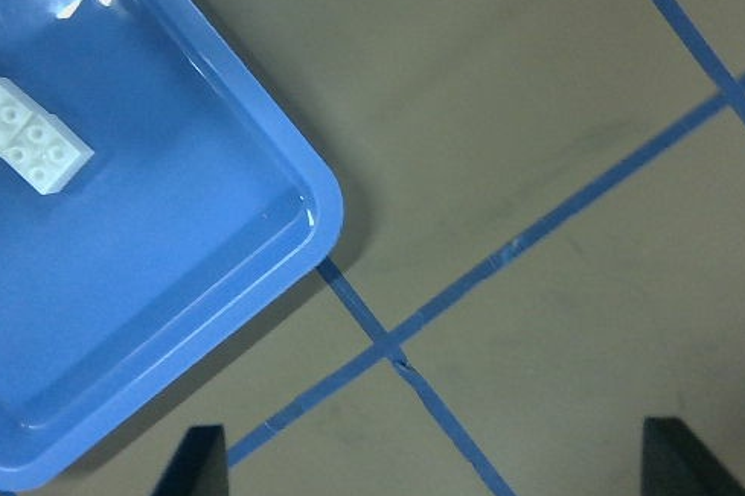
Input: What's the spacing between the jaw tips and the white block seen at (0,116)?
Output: It measures 320 millimetres.
